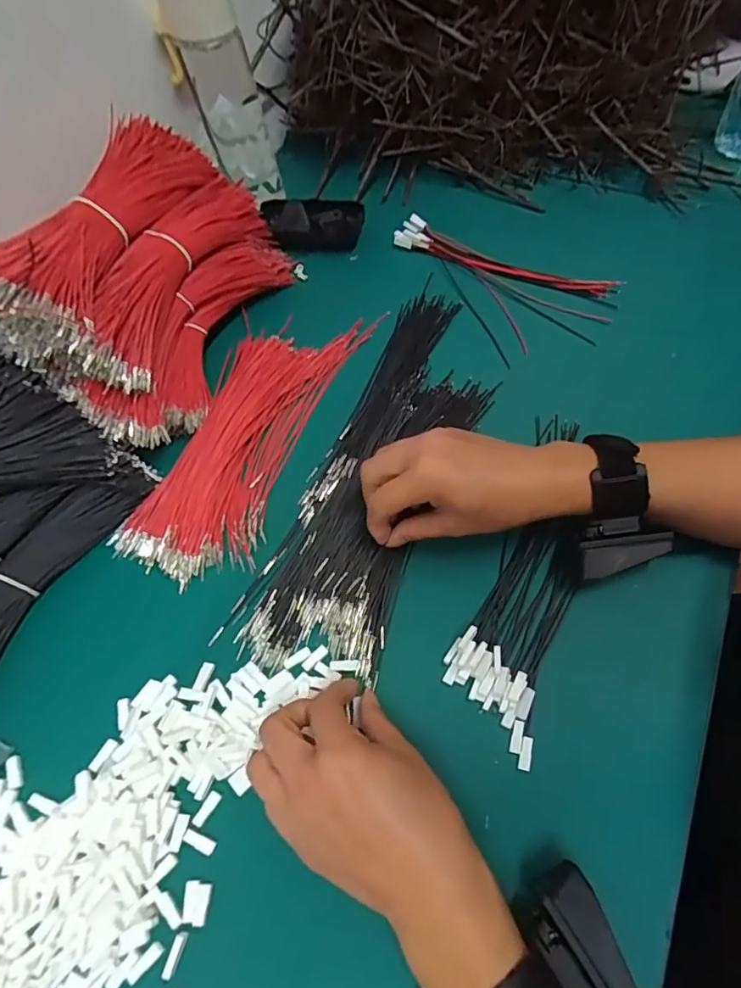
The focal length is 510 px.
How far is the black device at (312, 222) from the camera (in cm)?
53.6
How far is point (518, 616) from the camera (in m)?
0.36
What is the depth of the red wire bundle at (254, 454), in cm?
43.1
